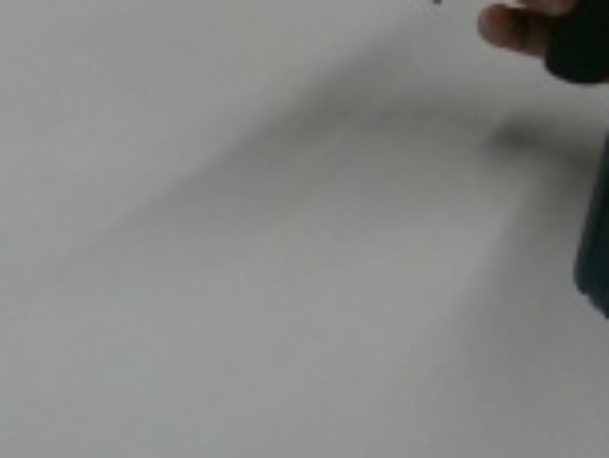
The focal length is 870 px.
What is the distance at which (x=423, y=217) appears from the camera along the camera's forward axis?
320 mm

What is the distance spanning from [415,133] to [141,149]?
12.2 centimetres

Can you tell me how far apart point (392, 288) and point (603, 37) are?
5.02 inches

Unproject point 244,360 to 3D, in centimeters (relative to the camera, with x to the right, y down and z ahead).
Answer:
(-1.7, 3.5, 23.8)

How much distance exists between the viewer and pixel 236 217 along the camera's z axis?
0.292 metres

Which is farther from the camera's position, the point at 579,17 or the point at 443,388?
the point at 579,17

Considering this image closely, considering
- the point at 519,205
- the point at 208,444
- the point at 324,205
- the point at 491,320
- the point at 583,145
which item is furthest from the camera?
the point at 583,145

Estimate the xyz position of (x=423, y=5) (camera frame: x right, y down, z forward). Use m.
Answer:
(0.067, -0.129, 0.518)

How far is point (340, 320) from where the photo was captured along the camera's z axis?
0.262m

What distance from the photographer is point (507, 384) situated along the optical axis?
25.7cm

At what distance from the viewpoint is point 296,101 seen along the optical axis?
1.234ft

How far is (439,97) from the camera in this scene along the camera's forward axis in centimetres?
41.4

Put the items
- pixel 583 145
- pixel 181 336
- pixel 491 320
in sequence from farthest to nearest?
pixel 583 145 > pixel 491 320 > pixel 181 336

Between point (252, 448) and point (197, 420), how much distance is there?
0.015 meters

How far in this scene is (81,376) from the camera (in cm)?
21.7

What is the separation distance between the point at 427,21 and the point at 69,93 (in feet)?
0.768

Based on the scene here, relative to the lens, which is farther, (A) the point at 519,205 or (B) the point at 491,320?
(A) the point at 519,205

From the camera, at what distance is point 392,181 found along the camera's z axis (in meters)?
0.337

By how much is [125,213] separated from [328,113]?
12.3 centimetres

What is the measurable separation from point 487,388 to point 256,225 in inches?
3.40

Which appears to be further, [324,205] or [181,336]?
[324,205]

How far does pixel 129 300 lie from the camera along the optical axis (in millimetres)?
245

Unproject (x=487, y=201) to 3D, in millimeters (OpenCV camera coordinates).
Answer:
(65, -11, 339)
